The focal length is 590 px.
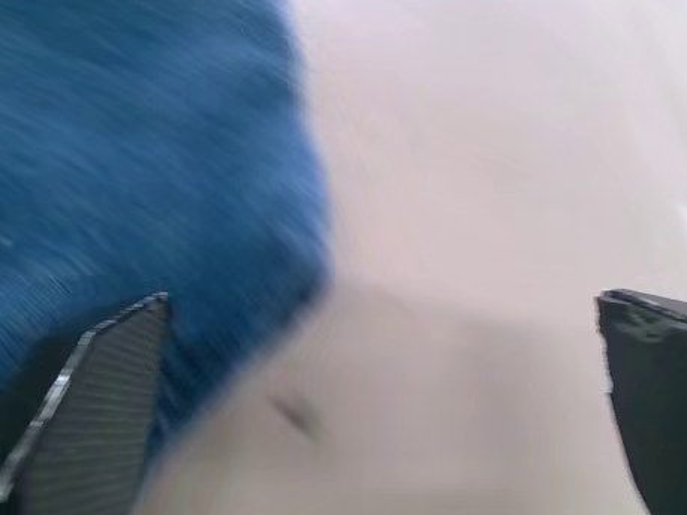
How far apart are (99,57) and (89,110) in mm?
15

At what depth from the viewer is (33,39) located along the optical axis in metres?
0.125

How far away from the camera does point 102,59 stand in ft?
0.420

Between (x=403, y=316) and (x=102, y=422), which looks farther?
(x=403, y=316)

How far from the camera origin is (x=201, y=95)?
13.1 centimetres

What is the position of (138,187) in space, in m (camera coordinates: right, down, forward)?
(-0.041, -0.014, 0.115)

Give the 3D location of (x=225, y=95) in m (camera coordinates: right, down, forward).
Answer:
(-0.027, -0.037, 0.133)

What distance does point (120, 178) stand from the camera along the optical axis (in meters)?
0.115

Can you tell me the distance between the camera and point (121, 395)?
3.04 inches

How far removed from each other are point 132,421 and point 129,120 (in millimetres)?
68

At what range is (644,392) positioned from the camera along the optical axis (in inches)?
3.42

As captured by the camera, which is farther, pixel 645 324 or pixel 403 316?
pixel 403 316

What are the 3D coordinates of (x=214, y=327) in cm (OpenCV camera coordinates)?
(-2.4, 1.3, 11.0)

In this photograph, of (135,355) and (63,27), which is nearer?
(135,355)

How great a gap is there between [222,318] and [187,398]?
0.016m

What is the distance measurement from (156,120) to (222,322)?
0.154 ft

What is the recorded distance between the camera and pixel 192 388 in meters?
0.105

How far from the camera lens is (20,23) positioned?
4.95 inches

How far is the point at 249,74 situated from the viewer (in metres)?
0.139

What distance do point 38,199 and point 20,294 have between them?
0.022 meters

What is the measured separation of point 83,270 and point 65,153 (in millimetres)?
27
